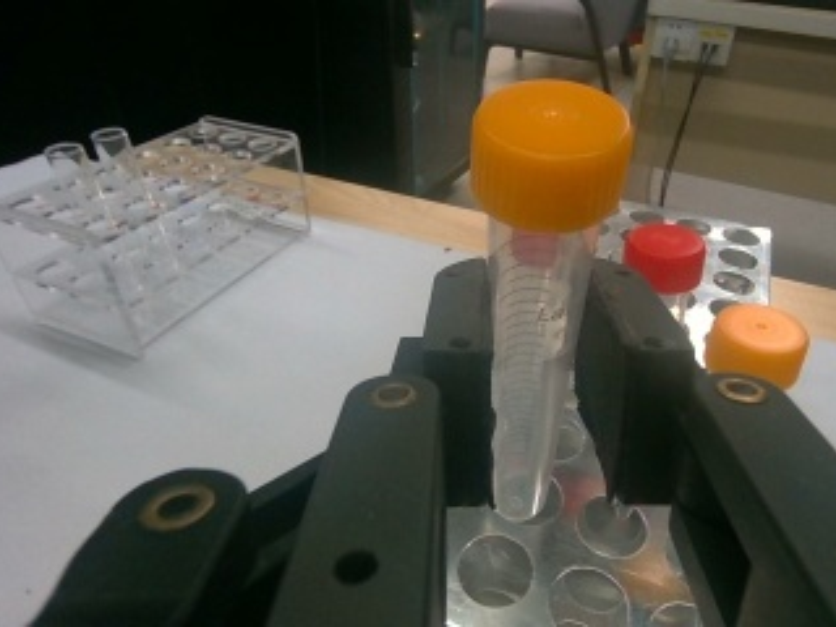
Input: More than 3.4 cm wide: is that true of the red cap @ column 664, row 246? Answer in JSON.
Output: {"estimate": false}
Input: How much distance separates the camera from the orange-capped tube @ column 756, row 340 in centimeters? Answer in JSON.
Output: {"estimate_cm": 12.4}
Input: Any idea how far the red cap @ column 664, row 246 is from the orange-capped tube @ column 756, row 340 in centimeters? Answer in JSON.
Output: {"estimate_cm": 3.5}
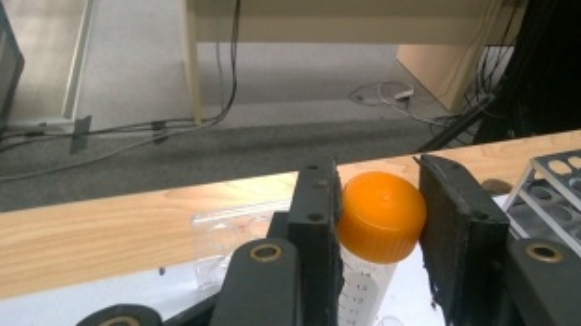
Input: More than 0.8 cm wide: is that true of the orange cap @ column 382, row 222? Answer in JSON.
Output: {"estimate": true}
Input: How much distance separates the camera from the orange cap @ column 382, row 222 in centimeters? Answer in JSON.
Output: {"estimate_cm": 9.5}
